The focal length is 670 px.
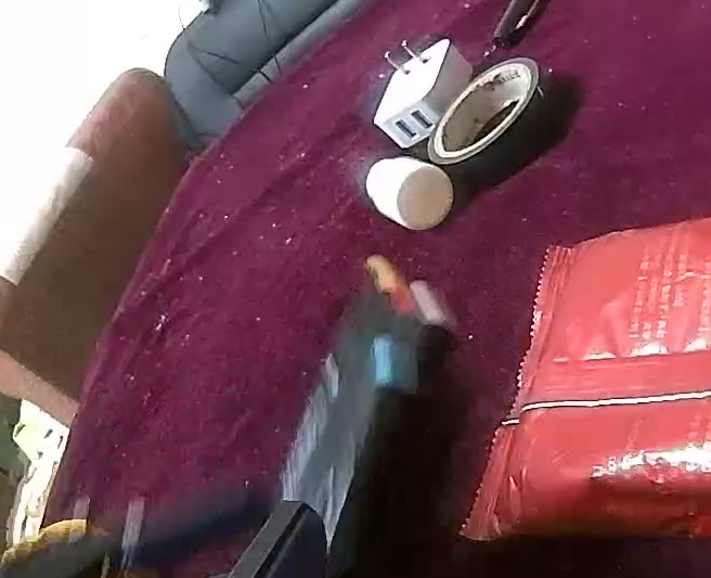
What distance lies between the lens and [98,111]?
178.7 cm

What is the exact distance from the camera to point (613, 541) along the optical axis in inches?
5.41

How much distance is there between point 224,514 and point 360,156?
229 mm

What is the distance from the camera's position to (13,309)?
4.521ft

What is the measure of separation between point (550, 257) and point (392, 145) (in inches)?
7.28

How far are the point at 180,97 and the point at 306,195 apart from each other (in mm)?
1443

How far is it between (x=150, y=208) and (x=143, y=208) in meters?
0.020

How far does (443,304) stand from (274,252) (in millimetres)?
191

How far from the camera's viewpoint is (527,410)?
157 millimetres

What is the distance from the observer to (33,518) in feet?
7.158

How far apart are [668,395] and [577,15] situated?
0.234 meters

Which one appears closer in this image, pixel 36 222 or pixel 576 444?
pixel 576 444

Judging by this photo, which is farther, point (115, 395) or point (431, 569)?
point (115, 395)

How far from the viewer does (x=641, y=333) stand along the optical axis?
0.450 ft

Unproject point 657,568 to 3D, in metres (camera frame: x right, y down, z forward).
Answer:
(0.063, 0.062, 0.125)

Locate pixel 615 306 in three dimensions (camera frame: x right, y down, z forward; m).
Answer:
(0.061, 0.004, 0.148)

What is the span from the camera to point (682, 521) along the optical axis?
0.389 feet

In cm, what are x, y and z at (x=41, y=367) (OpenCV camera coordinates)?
(-73.0, 15.9, 139.9)

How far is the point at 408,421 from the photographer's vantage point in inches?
8.76

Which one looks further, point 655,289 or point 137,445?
point 137,445

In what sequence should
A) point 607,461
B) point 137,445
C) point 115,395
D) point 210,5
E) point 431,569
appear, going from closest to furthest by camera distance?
point 607,461 → point 431,569 → point 137,445 → point 115,395 → point 210,5

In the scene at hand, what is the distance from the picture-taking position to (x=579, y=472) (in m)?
0.131

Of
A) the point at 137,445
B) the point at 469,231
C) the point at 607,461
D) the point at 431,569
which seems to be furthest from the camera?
the point at 137,445
